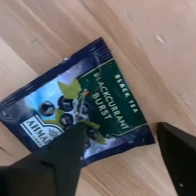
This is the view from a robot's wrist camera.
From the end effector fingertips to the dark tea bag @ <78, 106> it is 3 cm.
